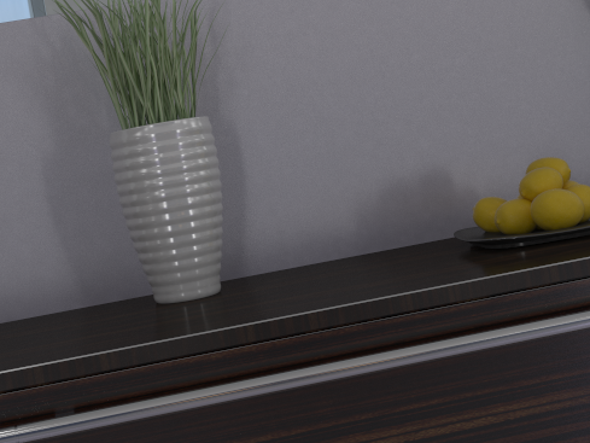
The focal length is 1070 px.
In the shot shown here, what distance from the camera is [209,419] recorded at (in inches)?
46.2

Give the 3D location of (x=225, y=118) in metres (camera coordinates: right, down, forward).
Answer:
(-0.11, -0.16, 1.64)

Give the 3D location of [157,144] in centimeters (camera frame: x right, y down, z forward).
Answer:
(-18, -10, 143)

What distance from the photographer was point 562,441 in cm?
126

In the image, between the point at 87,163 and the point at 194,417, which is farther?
the point at 87,163

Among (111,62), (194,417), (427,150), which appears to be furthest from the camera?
(427,150)

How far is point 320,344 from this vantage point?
3.93ft

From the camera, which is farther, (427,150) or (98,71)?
(427,150)

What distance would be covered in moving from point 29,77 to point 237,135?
33cm

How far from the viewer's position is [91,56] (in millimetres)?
1598

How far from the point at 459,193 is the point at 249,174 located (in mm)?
337

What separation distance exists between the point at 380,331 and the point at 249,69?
0.59 m

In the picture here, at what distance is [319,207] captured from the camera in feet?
5.51

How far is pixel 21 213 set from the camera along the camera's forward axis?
5.19 feet

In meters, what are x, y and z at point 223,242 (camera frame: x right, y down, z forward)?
(-0.11, 0.03, 1.65)

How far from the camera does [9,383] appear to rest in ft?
3.70

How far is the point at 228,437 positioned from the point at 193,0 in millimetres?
734

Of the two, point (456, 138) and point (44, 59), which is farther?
point (456, 138)

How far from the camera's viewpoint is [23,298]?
1.59 meters

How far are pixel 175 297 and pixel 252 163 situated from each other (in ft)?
0.94

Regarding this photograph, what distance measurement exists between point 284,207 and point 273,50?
24 centimetres

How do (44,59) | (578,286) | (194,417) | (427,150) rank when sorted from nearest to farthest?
(194,417) → (578,286) → (44,59) → (427,150)

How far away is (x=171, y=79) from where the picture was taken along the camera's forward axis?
145cm
